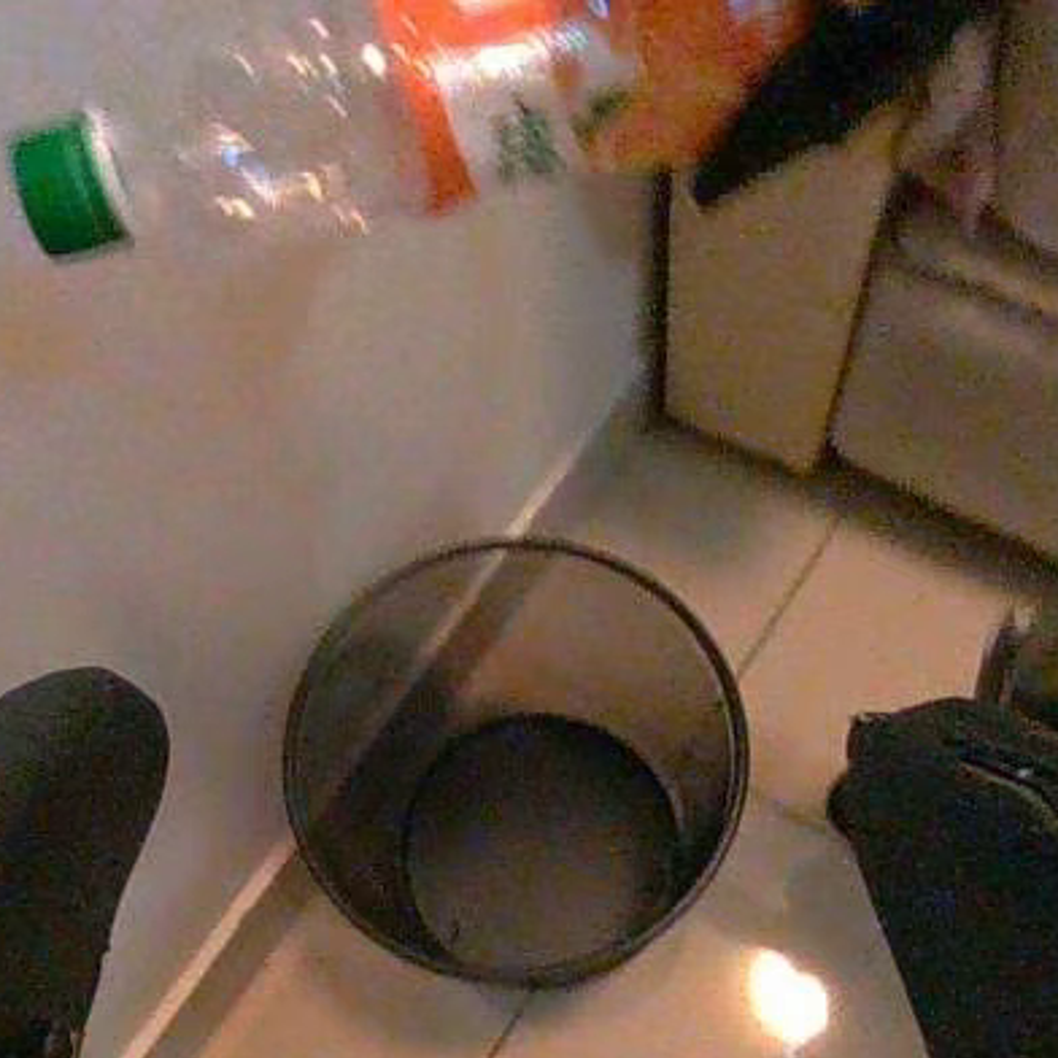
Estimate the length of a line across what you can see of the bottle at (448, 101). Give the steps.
Real size ≈ 17.0 cm
Edges: (13, 146), (748, 71)
Size in the image = √((748 − 13)² + (146 − 71)²) = 739 px
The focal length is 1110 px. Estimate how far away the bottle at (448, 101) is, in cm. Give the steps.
Distance from the camera = focal length × real size / size in the image = 1110 × 17.0 / 739 = 25.5 cm
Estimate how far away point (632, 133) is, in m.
0.255
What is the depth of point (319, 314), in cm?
49.7
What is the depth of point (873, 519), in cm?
89.1
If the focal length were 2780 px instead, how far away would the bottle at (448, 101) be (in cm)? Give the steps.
Distance from the camera = focal length × real size / size in the image = 2780 × 17.0 / 739 = 64.0 cm
